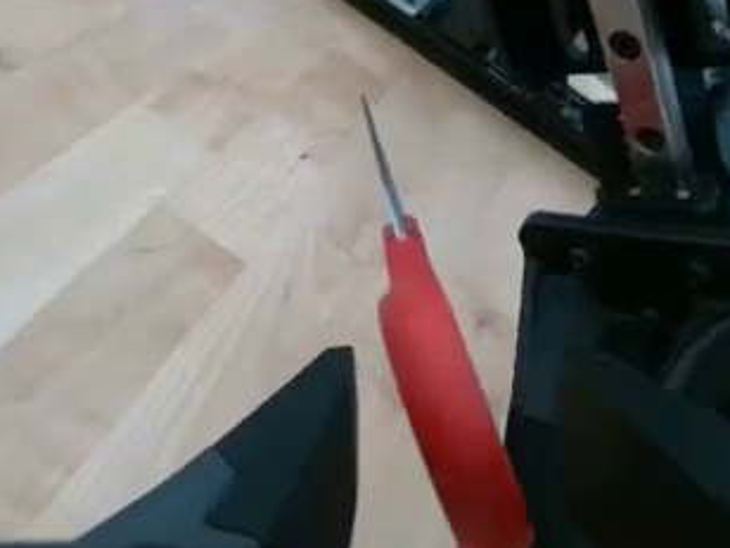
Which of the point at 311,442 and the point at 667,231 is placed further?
the point at 667,231

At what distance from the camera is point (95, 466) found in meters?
0.262

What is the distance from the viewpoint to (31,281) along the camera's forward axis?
0.292 m

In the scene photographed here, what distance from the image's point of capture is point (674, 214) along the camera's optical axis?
5.97 inches

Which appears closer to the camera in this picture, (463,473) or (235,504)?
(235,504)

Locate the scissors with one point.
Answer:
(432, 359)

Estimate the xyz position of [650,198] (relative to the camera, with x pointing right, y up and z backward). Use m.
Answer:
(0.058, 0.016, -0.155)

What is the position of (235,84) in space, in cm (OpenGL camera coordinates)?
(-7.3, 10.7, -43.0)

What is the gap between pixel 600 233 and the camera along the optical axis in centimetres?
15.4

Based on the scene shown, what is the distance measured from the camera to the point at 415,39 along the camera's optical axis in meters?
0.555

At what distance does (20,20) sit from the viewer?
37.9 centimetres

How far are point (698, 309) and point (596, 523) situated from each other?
0.069m

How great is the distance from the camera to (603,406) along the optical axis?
8.7cm

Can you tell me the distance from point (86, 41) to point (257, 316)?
178mm

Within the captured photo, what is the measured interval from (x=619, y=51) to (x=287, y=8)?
1.342 ft

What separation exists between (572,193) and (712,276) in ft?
1.346

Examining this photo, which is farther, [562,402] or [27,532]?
[27,532]

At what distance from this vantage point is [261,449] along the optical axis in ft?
0.245
